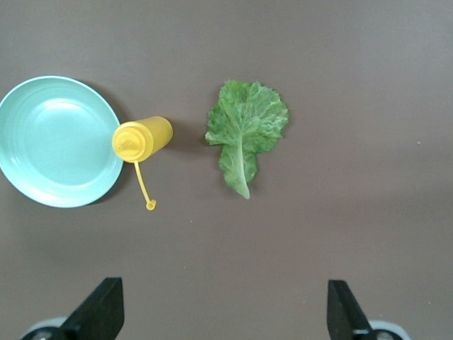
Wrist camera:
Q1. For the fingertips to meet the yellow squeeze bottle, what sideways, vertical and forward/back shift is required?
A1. left by 114 mm / up by 58 mm / forward by 235 mm

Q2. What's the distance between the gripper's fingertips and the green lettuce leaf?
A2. 372 mm

